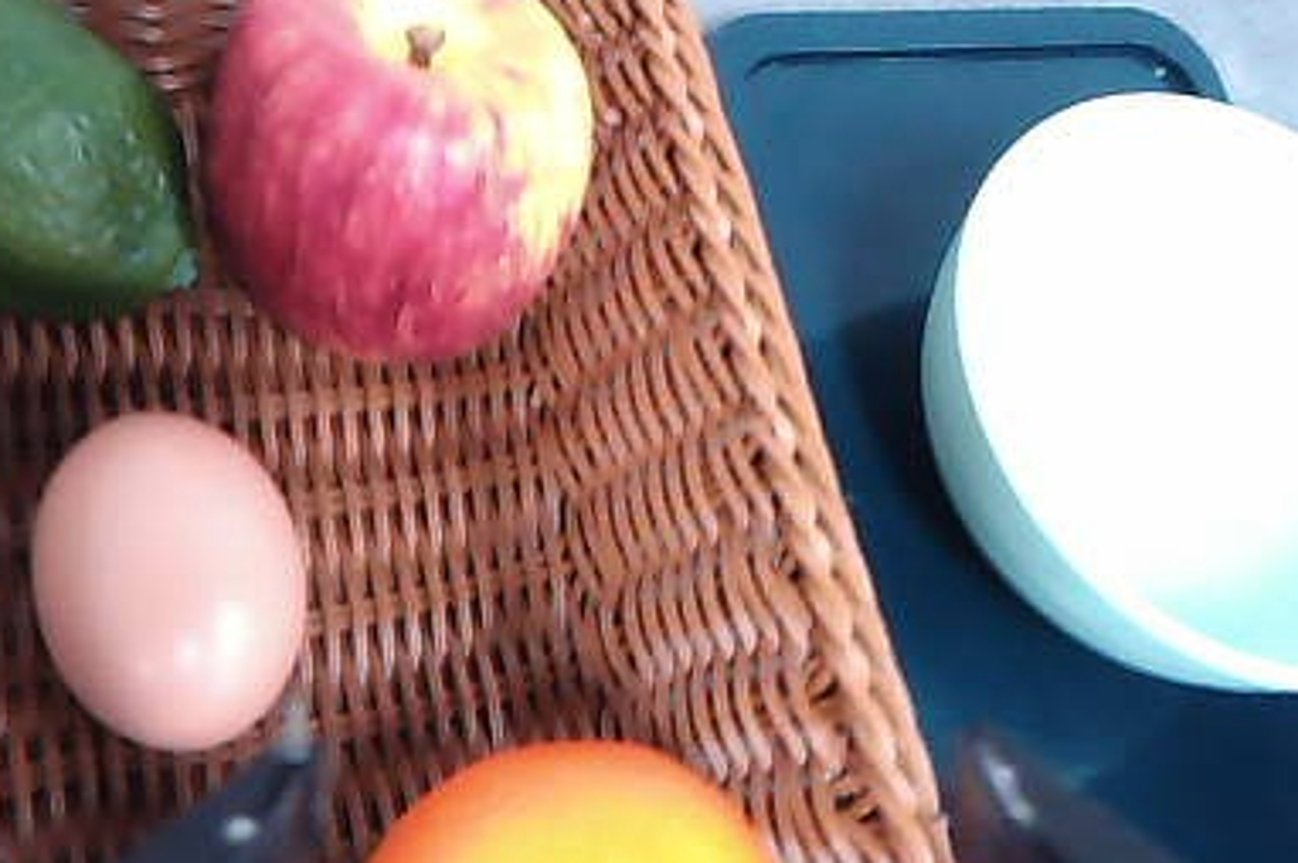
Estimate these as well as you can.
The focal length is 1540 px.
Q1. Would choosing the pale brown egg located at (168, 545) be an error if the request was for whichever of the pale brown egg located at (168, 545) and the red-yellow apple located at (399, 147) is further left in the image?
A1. No

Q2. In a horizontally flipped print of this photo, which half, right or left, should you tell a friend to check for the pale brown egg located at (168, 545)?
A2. Right

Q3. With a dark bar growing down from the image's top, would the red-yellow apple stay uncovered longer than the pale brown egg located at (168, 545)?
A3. No

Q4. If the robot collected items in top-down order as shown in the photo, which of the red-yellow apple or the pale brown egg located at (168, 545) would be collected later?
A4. The pale brown egg

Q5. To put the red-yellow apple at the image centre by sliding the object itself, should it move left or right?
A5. Right

